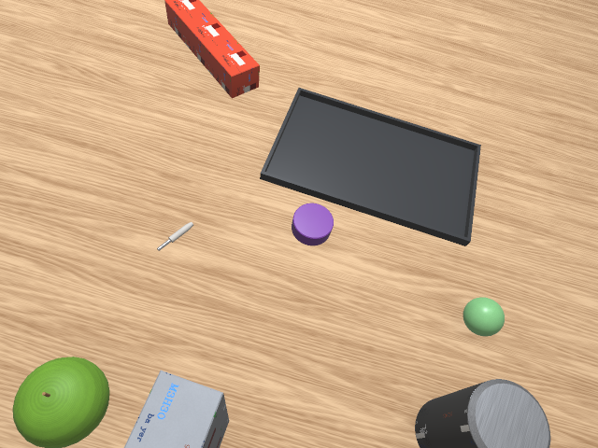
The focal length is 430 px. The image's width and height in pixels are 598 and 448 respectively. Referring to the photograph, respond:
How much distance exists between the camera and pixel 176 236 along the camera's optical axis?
0.494 meters

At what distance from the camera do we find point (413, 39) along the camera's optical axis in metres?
0.739

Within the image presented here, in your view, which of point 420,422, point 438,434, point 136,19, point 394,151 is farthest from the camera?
point 136,19

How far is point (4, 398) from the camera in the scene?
1.310 feet

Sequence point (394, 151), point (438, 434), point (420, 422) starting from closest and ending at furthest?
point (438, 434) → point (420, 422) → point (394, 151)

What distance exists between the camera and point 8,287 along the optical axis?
44.9cm

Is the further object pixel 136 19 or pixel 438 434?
pixel 136 19

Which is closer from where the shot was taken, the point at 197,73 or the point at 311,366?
the point at 311,366

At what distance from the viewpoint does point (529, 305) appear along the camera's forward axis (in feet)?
1.687

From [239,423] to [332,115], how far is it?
424 mm

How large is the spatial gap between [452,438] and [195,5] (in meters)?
0.653

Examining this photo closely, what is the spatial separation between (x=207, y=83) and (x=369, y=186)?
283 millimetres

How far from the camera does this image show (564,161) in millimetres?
640

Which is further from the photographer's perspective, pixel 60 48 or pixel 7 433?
pixel 60 48

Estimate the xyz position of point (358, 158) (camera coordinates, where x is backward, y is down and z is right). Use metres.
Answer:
(-0.590, -0.091, 0.082)

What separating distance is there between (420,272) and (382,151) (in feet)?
0.601

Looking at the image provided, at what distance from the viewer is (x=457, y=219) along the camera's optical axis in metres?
0.560

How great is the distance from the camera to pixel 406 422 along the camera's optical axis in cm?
43.2

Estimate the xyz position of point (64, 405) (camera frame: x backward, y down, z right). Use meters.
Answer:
(-0.344, 0.146, -0.189)

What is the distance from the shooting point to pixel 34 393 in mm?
345

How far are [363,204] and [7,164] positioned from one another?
44.1cm

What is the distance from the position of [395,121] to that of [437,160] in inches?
3.25

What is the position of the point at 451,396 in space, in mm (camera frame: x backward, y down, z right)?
(-380, 153, 136)
